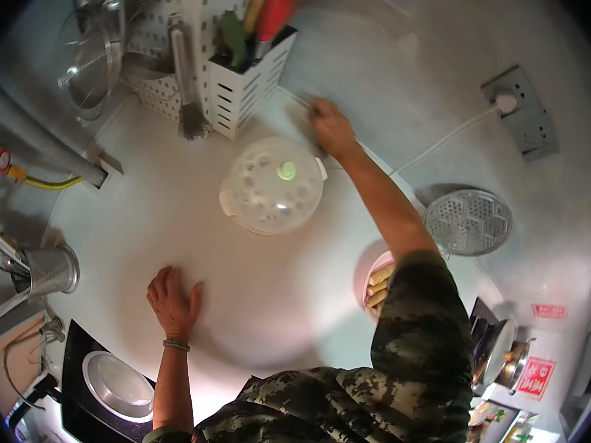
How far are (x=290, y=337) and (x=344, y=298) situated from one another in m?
0.156

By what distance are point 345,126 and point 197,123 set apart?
0.269m

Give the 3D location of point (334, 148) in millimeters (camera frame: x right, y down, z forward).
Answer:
(69, -128, 381)

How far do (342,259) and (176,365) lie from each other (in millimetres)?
417

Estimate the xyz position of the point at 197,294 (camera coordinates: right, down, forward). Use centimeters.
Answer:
(-19.2, 14.2, 39.7)

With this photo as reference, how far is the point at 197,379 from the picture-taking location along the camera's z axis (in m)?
0.391

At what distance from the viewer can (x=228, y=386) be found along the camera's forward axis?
39.7 cm

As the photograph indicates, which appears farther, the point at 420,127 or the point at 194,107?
the point at 420,127

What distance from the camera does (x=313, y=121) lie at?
0.396 meters

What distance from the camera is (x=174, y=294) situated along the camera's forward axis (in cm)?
36.4

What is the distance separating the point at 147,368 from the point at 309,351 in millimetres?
374

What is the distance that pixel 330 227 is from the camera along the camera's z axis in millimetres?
510

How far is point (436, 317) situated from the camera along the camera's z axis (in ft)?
0.590

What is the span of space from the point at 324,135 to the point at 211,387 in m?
0.592

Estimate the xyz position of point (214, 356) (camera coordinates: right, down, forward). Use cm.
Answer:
(-17.7, 29.4, 40.7)

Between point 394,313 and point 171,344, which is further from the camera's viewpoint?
point 171,344

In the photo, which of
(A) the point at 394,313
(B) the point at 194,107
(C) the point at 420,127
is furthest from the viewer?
(C) the point at 420,127

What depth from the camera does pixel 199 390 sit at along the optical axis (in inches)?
14.96

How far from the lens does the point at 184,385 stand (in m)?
0.280

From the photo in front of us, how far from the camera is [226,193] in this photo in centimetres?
32.4

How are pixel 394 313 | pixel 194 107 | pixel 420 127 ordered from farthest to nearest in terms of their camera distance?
pixel 420 127 → pixel 194 107 → pixel 394 313

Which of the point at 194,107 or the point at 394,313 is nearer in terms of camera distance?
the point at 394,313

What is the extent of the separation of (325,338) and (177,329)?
0.332 m
